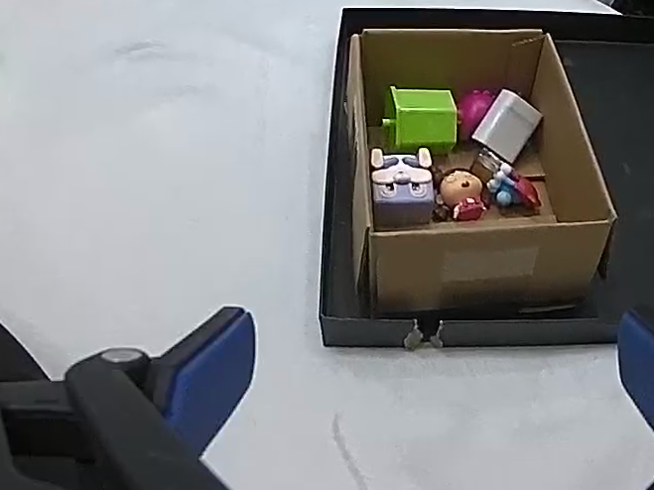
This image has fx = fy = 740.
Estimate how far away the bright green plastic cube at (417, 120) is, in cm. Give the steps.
Real size: about 5.6 cm
Edge pixels: (384, 118), (460, 123)
Size in pixels = sqrt((460 - 384)^2 + (123 - 118)^2) = 76 px
Distance = focal length * real size / size in pixels = 740 * 5.6 / 76 = 54.5 cm
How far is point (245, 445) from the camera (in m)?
0.405
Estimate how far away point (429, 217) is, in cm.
51.6
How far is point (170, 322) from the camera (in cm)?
46.0
